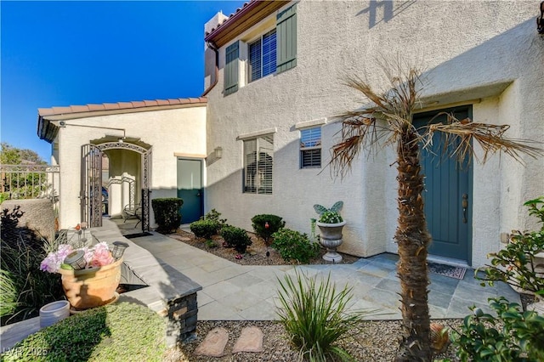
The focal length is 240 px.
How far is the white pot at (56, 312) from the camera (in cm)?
206.1
